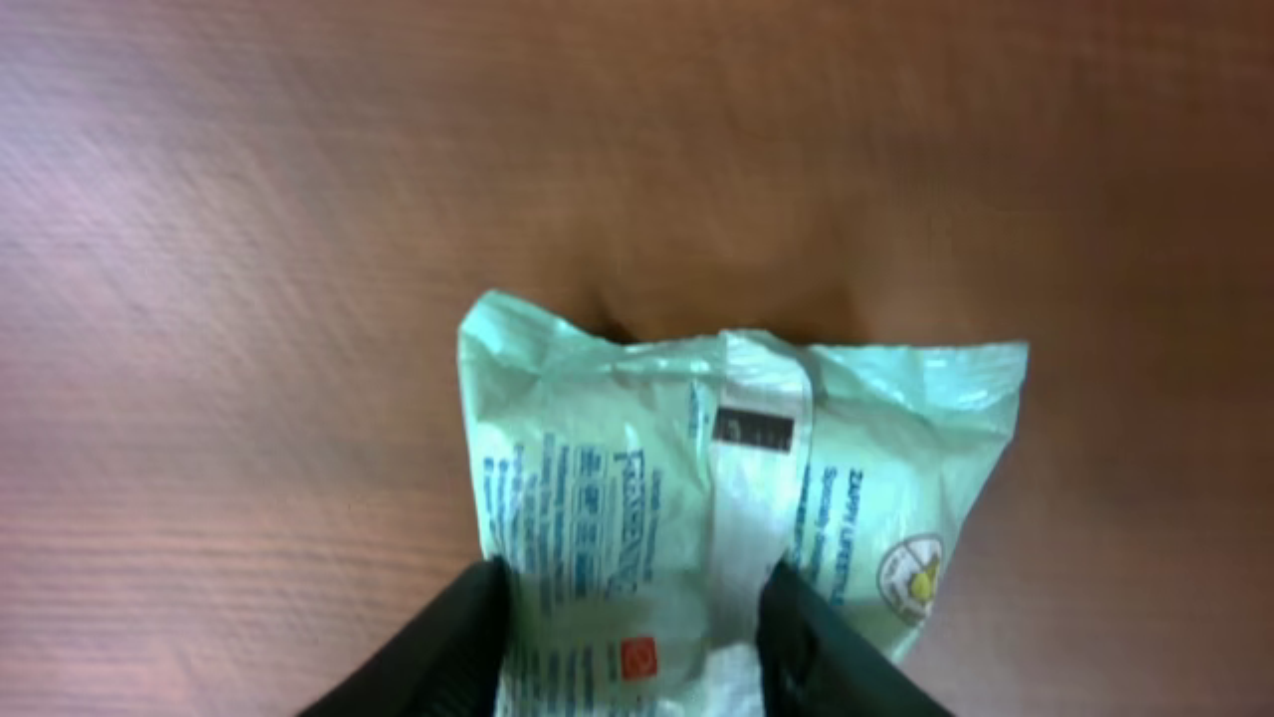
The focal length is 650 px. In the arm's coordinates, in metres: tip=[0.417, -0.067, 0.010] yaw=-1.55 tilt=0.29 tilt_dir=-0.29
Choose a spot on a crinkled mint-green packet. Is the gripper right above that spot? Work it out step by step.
Crinkled mint-green packet: pixel (687, 461)
Where the gripper would land: (629, 593)
Error right in the image ≈ 0.008 m
Error up in the image ≈ 0.021 m
Image right, in the arm's axes = (cos(yaw), sin(yaw)) = (cos(-1.55), sin(-1.55)) = (0.021, -1.000)
Image up, in the arm's axes = (-sin(yaw), cos(yaw)) = (1.000, 0.021)
Move = error right · image right + error up · image up = 0.008 · (0.021, -1.000) + 0.021 · (1.000, 0.021) = (0.021, -0.008) m
Goal = tip + move = (0.417, -0.067) + (0.021, -0.008) = (0.438, -0.075) m
Distance to move = √(0.021² + (-0.008)²) = 0.022 m
Lined up (within 0.02 m)? 0.022 ≥ 0.02, so no
